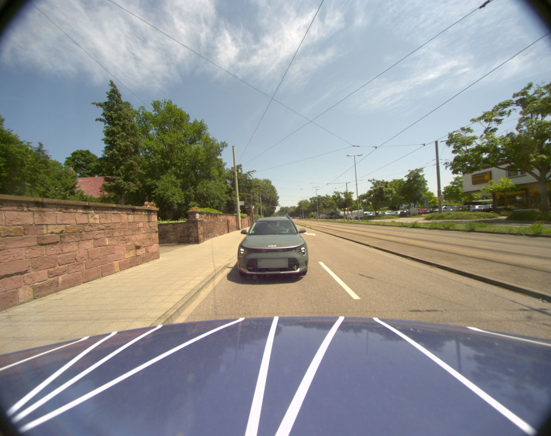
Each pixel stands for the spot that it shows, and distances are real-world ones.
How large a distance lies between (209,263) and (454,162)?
23.6 meters

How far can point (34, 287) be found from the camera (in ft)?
12.1

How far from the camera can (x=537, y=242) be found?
8.00 m

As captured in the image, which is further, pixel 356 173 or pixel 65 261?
pixel 356 173

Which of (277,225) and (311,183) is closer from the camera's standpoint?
(277,225)

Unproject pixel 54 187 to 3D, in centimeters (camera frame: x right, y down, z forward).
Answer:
(-2149, -317, 1877)

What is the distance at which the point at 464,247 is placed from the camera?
804 cm

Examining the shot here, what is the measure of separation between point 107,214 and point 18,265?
7.00 ft

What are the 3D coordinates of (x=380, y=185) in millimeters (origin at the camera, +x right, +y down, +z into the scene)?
(23259, -7675, 43447)

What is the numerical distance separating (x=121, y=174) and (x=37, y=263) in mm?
12212

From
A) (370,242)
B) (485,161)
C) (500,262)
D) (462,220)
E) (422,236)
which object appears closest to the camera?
(500,262)

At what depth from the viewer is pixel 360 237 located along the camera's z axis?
1312cm

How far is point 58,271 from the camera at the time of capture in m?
4.12

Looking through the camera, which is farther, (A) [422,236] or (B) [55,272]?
(A) [422,236]

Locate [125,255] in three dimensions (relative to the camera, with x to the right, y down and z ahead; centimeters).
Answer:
(-463, 107, 593)

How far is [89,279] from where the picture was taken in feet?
15.6

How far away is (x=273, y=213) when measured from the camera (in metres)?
78.8

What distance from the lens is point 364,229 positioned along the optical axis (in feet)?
60.3

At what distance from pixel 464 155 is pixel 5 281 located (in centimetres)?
3197

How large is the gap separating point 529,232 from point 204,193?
30.9 metres

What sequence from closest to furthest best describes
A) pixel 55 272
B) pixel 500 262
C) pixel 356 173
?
pixel 55 272 < pixel 500 262 < pixel 356 173

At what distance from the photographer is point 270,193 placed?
76198 millimetres

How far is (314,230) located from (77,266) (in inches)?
772
